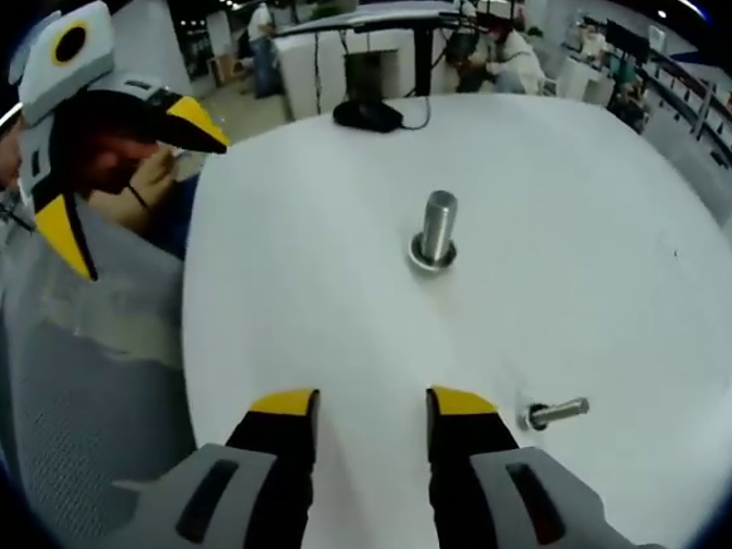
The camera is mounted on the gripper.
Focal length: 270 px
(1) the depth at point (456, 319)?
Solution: 0.181m
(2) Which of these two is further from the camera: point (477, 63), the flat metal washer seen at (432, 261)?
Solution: point (477, 63)
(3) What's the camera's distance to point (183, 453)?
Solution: 0.142m
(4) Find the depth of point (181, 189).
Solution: 0.636m
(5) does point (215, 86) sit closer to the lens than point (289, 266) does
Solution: no
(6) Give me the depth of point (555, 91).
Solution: 1.371m
